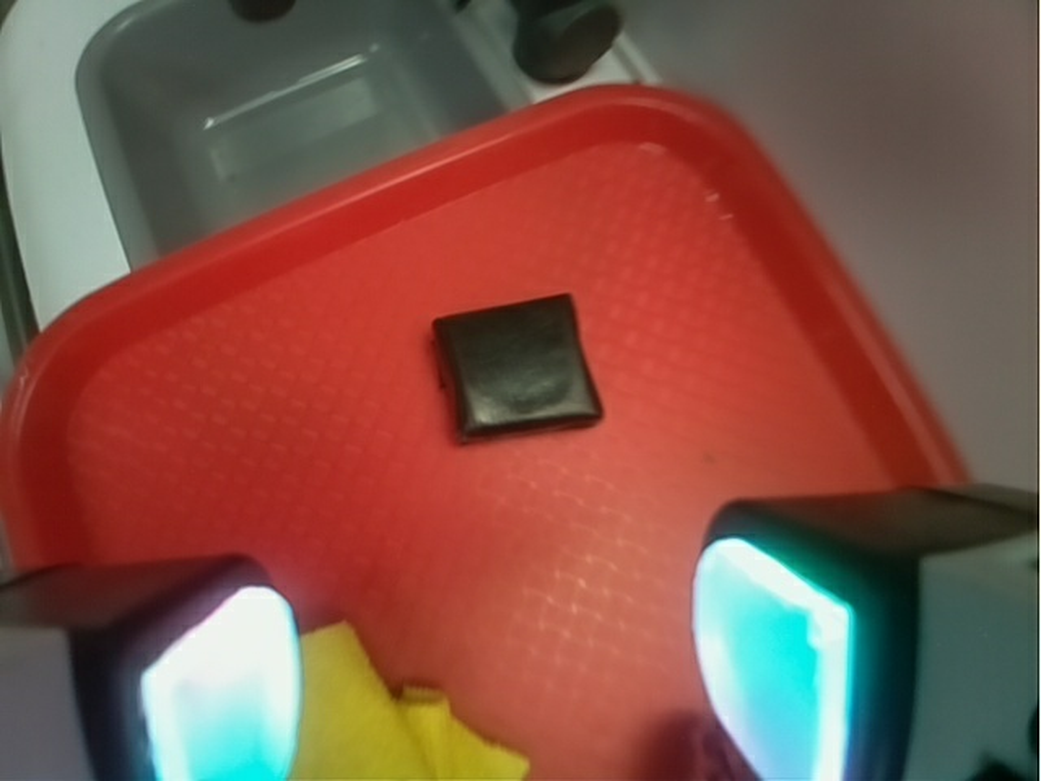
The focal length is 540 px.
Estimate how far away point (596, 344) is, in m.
0.192
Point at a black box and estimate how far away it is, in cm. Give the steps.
Position in the image: (516, 365)
Endpoints: (444, 385), (584, 358)
Size in pixels = √((584 - 444)² + (385 - 358)²) = 143 px
Actual size ≈ 4.4 cm
Depth = focal length · actual size / size in pixels = 540 · 4.4 / 143 = 16.6 cm
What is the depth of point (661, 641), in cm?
16.8
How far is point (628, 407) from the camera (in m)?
0.186
